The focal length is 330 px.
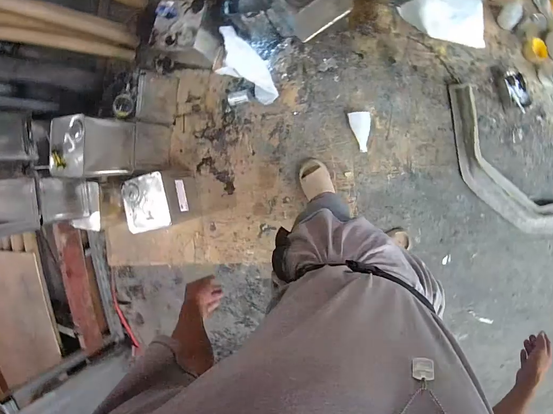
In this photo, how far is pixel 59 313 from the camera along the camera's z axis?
1561 millimetres

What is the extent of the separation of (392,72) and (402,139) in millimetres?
293

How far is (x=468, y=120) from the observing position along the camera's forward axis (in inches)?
46.00

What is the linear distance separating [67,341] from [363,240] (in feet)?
5.75

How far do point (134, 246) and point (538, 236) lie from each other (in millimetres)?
2045

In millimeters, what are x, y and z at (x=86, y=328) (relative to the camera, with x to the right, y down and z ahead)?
(-1039, 683, 1491)

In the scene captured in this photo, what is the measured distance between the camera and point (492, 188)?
1204 mm

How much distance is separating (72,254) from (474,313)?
207.4cm

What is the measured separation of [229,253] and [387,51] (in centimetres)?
119.0

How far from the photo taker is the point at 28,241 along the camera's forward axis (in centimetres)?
138.1

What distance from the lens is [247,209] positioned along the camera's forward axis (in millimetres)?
1507

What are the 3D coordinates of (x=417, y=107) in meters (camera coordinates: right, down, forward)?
(0.601, -0.418, 1.251)

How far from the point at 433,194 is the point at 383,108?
16.78 inches

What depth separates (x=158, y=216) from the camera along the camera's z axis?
128.9 centimetres

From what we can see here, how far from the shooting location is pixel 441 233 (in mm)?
1291

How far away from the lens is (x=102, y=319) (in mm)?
1666

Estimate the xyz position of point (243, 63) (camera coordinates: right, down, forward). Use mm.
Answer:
(-143, -640, 1352)

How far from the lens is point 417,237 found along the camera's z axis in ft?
4.34
